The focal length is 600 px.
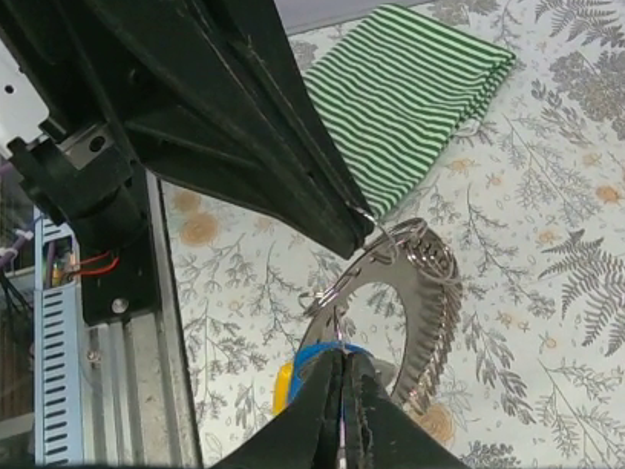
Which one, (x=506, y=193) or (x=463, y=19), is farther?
(x=463, y=19)

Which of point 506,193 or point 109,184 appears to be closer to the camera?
point 109,184

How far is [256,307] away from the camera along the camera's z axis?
544 millimetres

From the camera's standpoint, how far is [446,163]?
611 mm

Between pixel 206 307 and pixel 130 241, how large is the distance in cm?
10.4

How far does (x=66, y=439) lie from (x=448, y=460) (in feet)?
1.612

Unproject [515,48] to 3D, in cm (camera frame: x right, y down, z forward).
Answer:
(23.4, -21.3, 69.4)

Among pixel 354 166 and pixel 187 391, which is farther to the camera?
pixel 354 166

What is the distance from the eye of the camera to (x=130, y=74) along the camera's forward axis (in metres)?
0.177

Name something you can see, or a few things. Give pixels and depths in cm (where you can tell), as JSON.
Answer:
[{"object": "keyring", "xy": [408, 296]}, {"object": "striped cloth", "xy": [412, 74], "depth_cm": 66.9}]

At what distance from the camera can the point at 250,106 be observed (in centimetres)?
16.3

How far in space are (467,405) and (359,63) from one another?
1.327ft

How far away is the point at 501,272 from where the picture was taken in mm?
533

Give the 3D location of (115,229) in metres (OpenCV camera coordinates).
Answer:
(-0.181, -0.004, 0.567)

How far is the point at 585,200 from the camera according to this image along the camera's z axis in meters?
0.565

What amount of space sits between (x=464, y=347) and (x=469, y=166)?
199 millimetres

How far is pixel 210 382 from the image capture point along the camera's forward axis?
1.666 feet

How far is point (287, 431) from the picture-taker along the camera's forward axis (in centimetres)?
9.1
